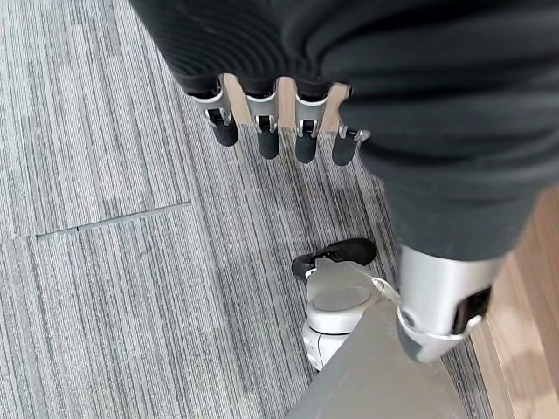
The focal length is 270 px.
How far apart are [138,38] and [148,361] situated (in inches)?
27.09

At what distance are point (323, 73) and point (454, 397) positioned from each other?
0.183m

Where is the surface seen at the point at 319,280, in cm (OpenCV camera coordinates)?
(4.1, 7.0, 34.3)

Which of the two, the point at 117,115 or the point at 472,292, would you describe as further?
the point at 117,115

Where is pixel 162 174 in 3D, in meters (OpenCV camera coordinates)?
(-0.261, -0.108, 0.582)

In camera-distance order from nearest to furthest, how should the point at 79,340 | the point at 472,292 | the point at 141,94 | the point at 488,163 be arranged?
the point at 488,163 < the point at 472,292 < the point at 79,340 < the point at 141,94

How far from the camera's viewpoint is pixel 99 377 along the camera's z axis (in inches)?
20.77

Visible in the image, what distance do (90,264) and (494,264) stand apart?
25.92 inches

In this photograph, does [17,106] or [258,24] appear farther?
[17,106]

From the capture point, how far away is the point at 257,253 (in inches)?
22.86

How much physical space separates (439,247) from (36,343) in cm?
72.8

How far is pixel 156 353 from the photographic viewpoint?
1.776 ft

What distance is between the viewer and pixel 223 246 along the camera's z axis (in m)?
0.576

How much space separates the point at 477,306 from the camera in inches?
2.89

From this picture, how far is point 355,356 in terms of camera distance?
17.9cm

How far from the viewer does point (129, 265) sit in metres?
0.556

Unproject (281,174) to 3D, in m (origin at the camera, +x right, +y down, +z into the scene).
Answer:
(-0.010, -0.113, 0.604)

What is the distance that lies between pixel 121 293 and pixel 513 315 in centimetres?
78.8

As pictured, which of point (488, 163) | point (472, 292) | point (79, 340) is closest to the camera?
point (488, 163)

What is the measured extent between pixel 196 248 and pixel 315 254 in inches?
9.89

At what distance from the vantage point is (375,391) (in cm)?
14.6

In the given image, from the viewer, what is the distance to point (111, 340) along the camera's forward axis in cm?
53.7

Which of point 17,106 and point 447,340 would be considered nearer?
point 447,340
